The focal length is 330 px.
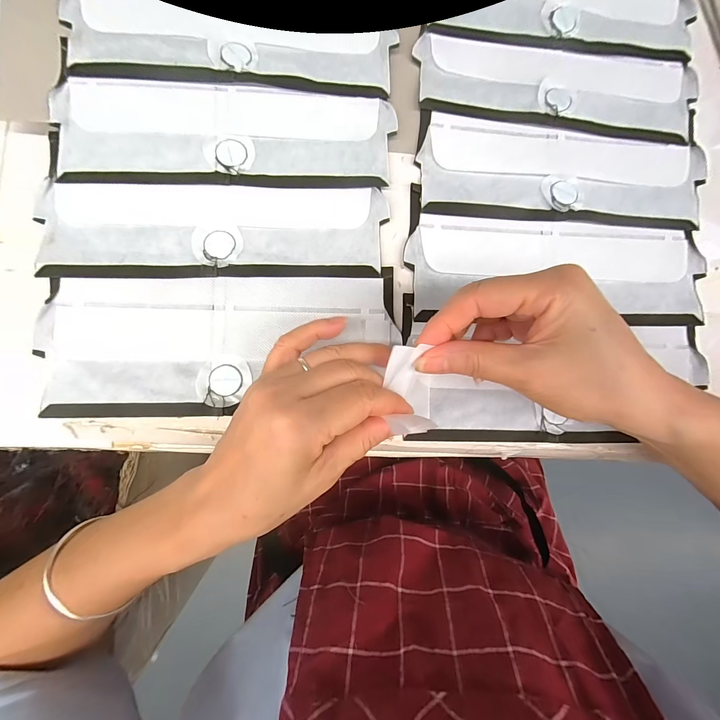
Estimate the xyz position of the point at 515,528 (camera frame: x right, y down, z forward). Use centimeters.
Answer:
(18.7, 20.3, 40.4)

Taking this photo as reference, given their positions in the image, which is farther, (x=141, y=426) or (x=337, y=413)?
(x=141, y=426)

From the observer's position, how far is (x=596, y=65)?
0.924 feet

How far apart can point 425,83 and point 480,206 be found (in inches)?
4.29

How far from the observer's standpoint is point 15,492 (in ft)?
1.293

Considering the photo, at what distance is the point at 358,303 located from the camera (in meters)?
0.251

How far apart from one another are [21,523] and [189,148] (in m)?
0.460

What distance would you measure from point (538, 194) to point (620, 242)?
79 mm

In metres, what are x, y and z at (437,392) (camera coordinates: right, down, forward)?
(0.058, 0.024, 0.250)

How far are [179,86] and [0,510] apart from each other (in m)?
0.490

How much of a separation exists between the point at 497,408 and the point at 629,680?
6.67 inches

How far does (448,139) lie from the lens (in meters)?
0.268

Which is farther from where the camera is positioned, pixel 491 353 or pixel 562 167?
pixel 562 167

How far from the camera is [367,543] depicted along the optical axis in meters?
0.275

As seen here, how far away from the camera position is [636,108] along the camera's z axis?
28.0 cm

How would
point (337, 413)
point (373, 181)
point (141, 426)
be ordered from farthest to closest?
1. point (373, 181)
2. point (141, 426)
3. point (337, 413)

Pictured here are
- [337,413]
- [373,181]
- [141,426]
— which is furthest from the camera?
[373,181]

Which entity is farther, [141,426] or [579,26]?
[579,26]

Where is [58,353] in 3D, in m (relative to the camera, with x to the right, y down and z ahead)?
(-0.200, -0.004, 0.222)

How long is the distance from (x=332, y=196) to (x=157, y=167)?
125 mm

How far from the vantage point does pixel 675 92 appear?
0.285m

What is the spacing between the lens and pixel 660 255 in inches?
10.84

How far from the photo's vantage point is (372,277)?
0.252 m
